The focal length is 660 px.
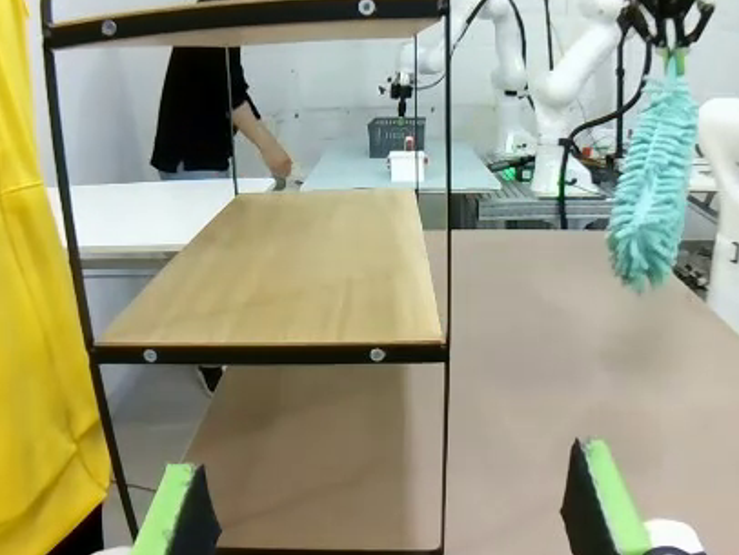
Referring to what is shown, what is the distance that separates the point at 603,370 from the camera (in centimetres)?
63.7

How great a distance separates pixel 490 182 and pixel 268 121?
187.4 centimetres

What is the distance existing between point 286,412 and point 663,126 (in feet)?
1.59

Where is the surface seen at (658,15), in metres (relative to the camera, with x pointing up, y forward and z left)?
(0.322, 0.712, -0.355)

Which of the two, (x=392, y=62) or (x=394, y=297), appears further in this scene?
(x=392, y=62)

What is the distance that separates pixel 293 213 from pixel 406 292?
0.24 meters

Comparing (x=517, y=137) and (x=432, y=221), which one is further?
(x=517, y=137)

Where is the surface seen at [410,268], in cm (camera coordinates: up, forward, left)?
(0.6, 45.6, -2.9)

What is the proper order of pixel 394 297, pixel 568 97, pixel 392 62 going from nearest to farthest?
pixel 394 297
pixel 568 97
pixel 392 62

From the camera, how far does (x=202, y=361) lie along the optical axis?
353mm

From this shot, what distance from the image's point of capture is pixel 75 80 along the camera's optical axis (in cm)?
211.3

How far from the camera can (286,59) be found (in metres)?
3.48

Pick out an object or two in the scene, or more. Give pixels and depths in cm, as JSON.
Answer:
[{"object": "duster", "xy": [648, 175], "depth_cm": 61.4}, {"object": "shelf", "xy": [283, 270], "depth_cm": 46.1}]

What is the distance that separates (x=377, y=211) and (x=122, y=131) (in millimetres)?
2254

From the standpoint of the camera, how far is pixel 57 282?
1.924ft

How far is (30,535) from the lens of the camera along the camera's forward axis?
19.86 inches

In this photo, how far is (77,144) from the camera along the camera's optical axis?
2.15 metres

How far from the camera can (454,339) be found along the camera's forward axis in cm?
72.0
